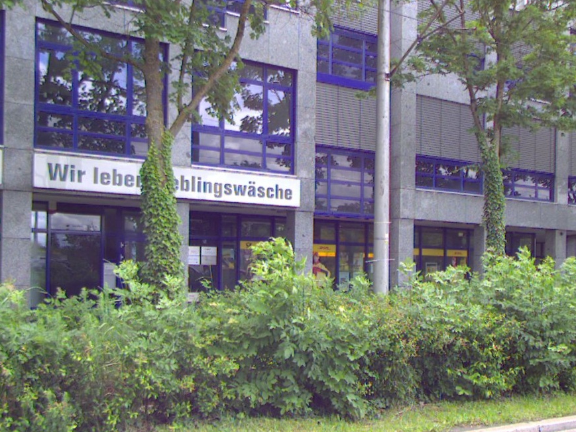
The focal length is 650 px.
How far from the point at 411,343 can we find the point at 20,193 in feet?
33.6

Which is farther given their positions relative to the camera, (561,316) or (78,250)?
(78,250)

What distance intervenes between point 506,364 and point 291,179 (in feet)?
34.6

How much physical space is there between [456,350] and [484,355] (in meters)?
0.47

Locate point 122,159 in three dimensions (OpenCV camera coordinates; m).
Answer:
(-3.84, -1.25, 15.10)

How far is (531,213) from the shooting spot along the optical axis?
918 inches

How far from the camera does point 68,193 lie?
16.0 meters

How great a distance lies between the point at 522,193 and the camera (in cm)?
2338

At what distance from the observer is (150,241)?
11206 mm

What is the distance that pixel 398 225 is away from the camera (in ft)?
65.5

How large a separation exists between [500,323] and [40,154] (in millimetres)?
10546

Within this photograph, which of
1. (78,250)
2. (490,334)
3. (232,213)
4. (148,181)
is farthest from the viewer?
(232,213)

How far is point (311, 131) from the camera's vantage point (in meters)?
18.9

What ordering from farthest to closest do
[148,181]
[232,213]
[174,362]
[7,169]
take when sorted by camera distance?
[232,213]
[7,169]
[148,181]
[174,362]

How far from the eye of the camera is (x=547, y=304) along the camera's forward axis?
8122 millimetres

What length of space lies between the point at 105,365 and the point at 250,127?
1520 centimetres

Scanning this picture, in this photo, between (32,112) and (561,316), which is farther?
(32,112)

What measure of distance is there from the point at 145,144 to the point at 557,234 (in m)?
17.9

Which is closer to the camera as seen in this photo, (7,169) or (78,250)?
(7,169)

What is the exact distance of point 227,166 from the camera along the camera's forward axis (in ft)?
55.2

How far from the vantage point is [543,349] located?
7.65 metres

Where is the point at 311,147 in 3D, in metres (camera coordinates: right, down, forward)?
(0.65, -1.82, 18.46)

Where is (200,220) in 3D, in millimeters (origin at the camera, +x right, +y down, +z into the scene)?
(-2620, 138, 19367)
